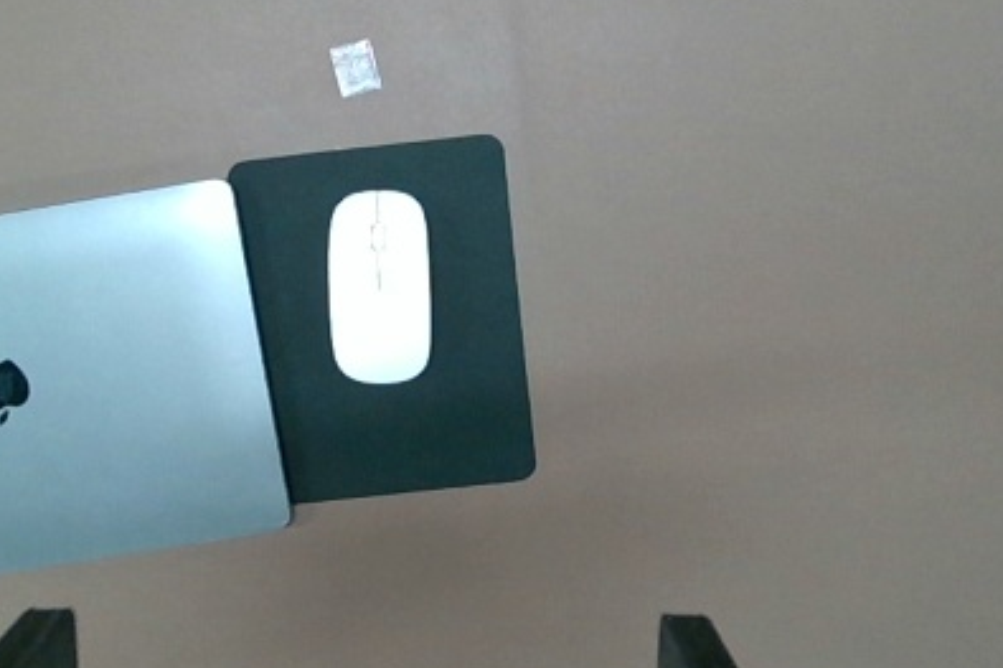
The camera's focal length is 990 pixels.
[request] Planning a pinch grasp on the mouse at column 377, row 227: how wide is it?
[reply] 6.0 centimeters
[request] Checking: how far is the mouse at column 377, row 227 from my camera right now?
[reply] 57.8 centimeters
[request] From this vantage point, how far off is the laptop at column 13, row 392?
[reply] 57.8 centimeters
